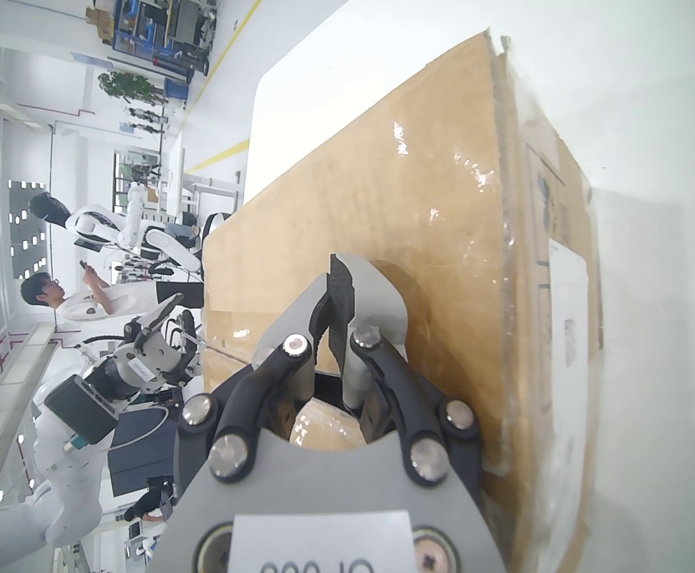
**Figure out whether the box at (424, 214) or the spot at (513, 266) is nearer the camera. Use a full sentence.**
Out of the spot at (513, 266) and the box at (424, 214), closest to the camera is the spot at (513, 266).

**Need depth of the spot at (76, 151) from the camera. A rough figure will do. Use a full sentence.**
The z-distance from the camera to the spot at (76, 151) is 209 inches.

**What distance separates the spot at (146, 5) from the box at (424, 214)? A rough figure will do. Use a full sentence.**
The real-world distance between the spot at (146, 5) and the box at (424, 214) is approximately 263 inches.

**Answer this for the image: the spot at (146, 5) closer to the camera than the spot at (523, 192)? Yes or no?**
No.

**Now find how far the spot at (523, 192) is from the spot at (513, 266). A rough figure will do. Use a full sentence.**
The estimated distance from the spot at (523, 192) to the spot at (513, 266) is 1 inch.

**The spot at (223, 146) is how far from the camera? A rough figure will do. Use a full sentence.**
The estimated depth of the spot at (223, 146) from the camera is 118 inches.

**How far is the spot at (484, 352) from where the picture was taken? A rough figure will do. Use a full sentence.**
The spot at (484, 352) is at a depth of 4 inches.

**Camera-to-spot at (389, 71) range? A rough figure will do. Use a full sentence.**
The spot at (389, 71) is at a depth of 11 inches.

